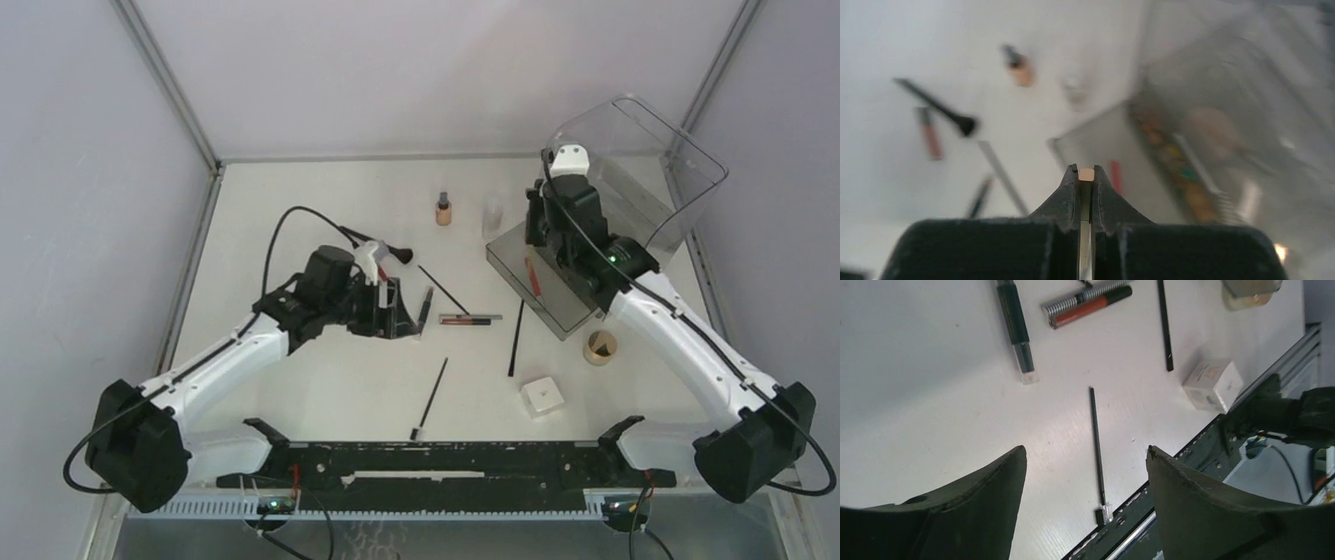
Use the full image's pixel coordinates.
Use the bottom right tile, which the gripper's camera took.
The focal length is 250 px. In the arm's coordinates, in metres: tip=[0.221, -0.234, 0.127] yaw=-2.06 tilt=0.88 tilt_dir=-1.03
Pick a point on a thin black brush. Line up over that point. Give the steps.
Thin black brush: pixel (1097, 448)
Spot straight below the gripper: (1024, 423)
Error right in the picture ≈ 0.085 m
Error up in the picture ≈ -0.039 m
Picture right, in the arm's axes = (cos(yaw), sin(yaw)) = (cos(-2.06), sin(-2.06)) = (-0.470, -0.883)
Picture up, in the arm's axes = (-sin(yaw), cos(yaw)) = (0.883, -0.470)
Move = error right × picture right + error up × picture up = 0.085 × (-0.470, -0.883) + (-0.039) × (0.883, -0.470) = (-0.074, -0.057) m
Goal = tip + move = (0.221, -0.234) + (-0.074, -0.057) = (0.147, -0.291) m
Length of the move = √((-0.074)² + (-0.057)²) = 0.093 m
Lined up before the move (within 0.02 m)? 0.093 ≥ 0.02, so no
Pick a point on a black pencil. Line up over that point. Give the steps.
Black pencil: pixel (1165, 326)
Spot straight below the gripper: (1024, 423)
Error right in the picture ≈ 0.188 m
Error up in the picture ≈ 0.110 m
Picture right, in the arm's axes = (cos(yaw), sin(yaw)) = (cos(-2.06), sin(-2.06)) = (-0.470, -0.883)
Picture up, in the arm's axes = (-sin(yaw), cos(yaw)) = (0.883, -0.470)
Move = error right × picture right + error up × picture up = 0.188 × (-0.470, -0.883) + 0.110 × (0.883, -0.470) = (0.009, -0.218) m
Goal = tip + move = (0.221, -0.234) + (0.009, -0.218) = (0.230, -0.452) m
Length of the move = √(0.009² + (-0.218)²) = 0.218 m
Lined up before the move (within 0.02 m)? 0.218 ≥ 0.02, so no
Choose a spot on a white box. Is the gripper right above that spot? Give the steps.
White box: pixel (1212, 385)
Spot straight below the gripper: (1024, 423)
Error right in the picture ≈ 0.239 m
Error up in the picture ≈ 0.033 m
Picture right, in the arm's axes = (cos(yaw), sin(yaw)) = (cos(-2.06), sin(-2.06)) = (-0.470, -0.883)
Picture up, in the arm's axes = (-sin(yaw), cos(yaw)) = (0.883, -0.470)
Move = error right × picture right + error up × picture up = 0.239 × (-0.470, -0.883) + 0.033 × (0.883, -0.470) = (-0.083, -0.227) m
Goal = tip + move = (0.221, -0.234) + (-0.083, -0.227) = (0.138, -0.461) m
Length of the move = √((-0.083)² + (-0.227)²) = 0.242 m
Lined up (within 0.02 m)? 0.242 ≥ 0.02, so no
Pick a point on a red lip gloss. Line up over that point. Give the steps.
Red lip gloss: pixel (1091, 306)
Spot straight below the gripper: (1024, 423)
Error right in the picture ≈ 0.070 m
Error up in the picture ≈ 0.117 m
Picture right, in the arm's axes = (cos(yaw), sin(yaw)) = (cos(-2.06), sin(-2.06)) = (-0.470, -0.883)
Picture up, in the arm's axes = (-sin(yaw), cos(yaw)) = (0.883, -0.470)
Move = error right × picture right + error up × picture up = 0.070 × (-0.470, -0.883) + 0.117 × (0.883, -0.470) = (0.070, -0.117) m
Goal = tip + move = (0.221, -0.234) + (0.070, -0.117) = (0.291, -0.351) m
Length of the move = √(0.070² + (-0.117)²) = 0.136 m
Lined up before the move (within 0.02 m)? 0.136 ≥ 0.02, so no
